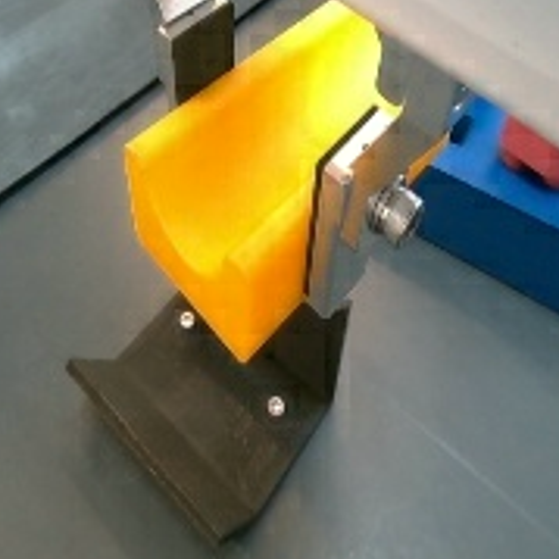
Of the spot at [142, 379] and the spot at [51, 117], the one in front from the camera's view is the spot at [142, 379].
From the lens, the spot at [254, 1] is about 55 cm away.
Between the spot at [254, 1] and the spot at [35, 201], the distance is 30 cm.
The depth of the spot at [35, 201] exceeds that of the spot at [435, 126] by 28 cm.
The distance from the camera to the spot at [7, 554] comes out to 25 cm.
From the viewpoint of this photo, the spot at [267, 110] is 15 cm away.
